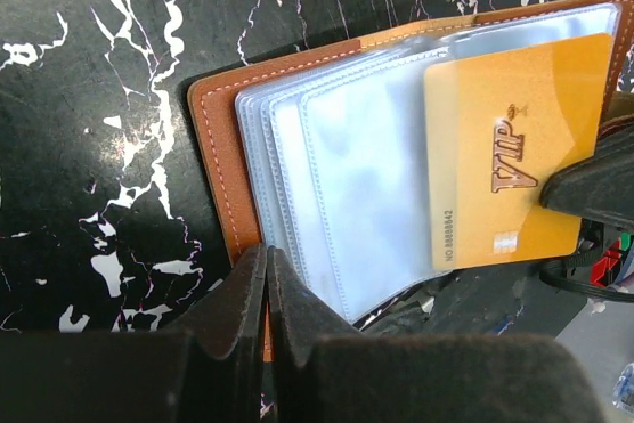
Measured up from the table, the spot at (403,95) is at 2.4 cm.
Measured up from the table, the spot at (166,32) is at 0.0 cm.
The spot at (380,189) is 2.0 cm above the table.
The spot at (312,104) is 1.8 cm above the table.
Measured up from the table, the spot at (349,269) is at 1.7 cm.
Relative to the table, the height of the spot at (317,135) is 1.8 cm.
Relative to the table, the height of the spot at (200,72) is 0.0 cm.
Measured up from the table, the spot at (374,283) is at 1.8 cm.
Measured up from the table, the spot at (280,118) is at 1.7 cm.
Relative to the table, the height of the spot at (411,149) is 2.4 cm.
